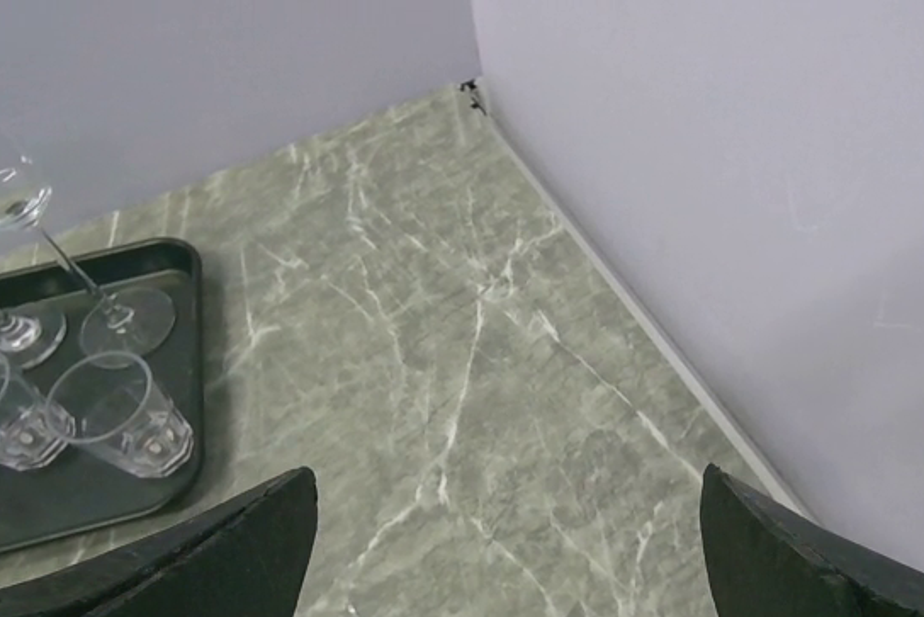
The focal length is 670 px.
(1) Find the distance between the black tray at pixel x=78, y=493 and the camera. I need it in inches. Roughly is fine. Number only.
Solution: 17
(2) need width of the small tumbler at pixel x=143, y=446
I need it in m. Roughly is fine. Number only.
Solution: 0.06
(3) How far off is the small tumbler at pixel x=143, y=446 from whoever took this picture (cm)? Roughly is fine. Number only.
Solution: 43
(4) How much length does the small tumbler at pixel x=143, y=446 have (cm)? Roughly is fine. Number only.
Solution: 10
